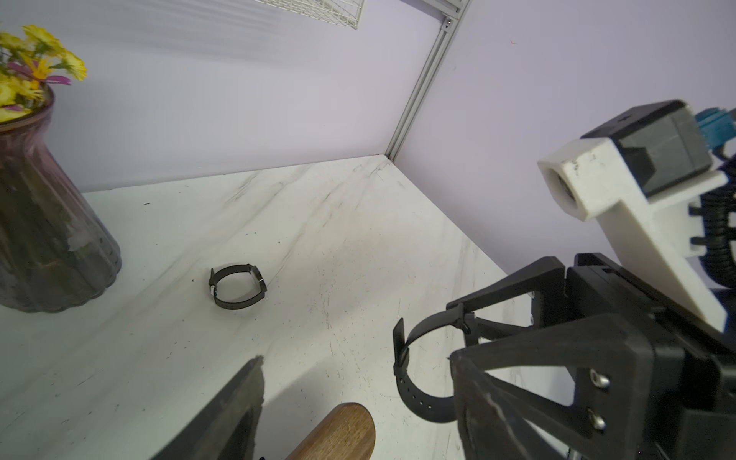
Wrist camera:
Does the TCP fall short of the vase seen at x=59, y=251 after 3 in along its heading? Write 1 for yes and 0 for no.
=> 1
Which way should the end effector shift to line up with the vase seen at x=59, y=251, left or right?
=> Left.
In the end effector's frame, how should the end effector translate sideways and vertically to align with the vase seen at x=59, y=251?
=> 11.8 in left; 1.9 in down.
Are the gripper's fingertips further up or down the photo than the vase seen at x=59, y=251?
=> Down.
